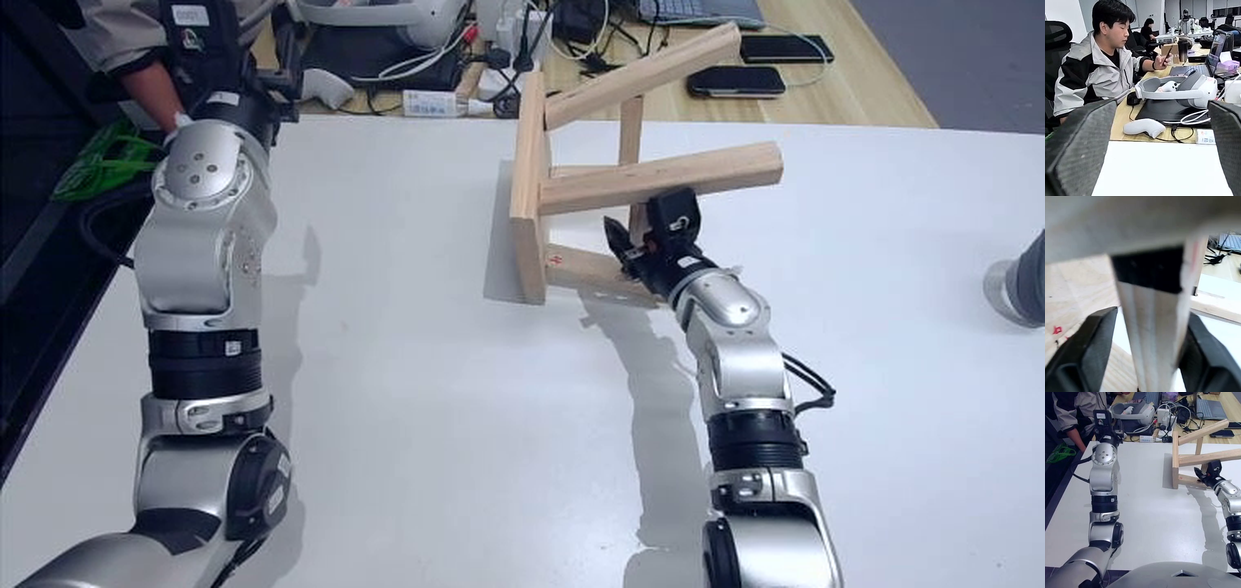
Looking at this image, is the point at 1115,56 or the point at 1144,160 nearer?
the point at 1144,160

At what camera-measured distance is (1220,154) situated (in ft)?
0.262

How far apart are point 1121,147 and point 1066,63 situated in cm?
59.7

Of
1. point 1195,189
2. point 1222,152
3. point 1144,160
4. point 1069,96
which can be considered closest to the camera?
point 1222,152

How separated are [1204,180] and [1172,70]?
88.6cm

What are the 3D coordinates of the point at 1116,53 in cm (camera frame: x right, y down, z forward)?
(-16.3, -27.7, 104.1)

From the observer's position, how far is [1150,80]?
649 millimetres

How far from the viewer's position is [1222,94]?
0.575 metres

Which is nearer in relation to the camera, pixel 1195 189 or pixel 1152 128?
pixel 1195 189

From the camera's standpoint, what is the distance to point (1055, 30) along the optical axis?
1.120m

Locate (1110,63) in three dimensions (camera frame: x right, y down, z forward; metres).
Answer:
(-0.180, -0.190, 0.929)

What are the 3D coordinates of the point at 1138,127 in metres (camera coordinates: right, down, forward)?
(-0.012, 0.086, 0.470)

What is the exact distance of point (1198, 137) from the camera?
0.389 m

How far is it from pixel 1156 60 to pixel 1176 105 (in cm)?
56.8

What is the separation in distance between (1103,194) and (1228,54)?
3.133ft

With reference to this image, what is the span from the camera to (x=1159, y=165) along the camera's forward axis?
14.32 inches

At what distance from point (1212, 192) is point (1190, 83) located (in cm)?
30.4

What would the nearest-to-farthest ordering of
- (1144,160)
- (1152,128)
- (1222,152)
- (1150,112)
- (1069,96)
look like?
(1222,152), (1144,160), (1152,128), (1150,112), (1069,96)

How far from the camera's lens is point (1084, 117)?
0.071 metres

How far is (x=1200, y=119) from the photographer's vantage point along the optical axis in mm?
461

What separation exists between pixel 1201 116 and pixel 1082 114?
451mm

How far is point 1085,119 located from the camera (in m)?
0.069

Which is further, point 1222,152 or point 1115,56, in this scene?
point 1115,56
